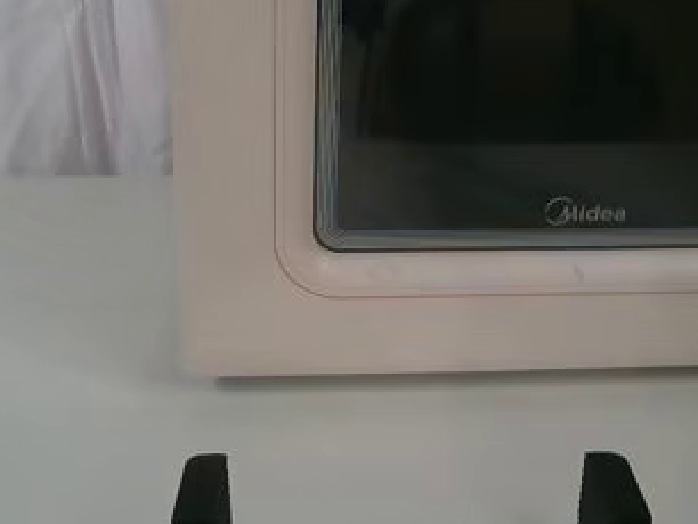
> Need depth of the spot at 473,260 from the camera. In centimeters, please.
37.8
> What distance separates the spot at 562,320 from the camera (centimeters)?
39.1
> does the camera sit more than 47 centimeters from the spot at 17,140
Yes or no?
yes
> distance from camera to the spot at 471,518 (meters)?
0.345
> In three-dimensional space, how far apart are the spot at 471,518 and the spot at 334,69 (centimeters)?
17.5
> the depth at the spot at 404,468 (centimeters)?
36.8
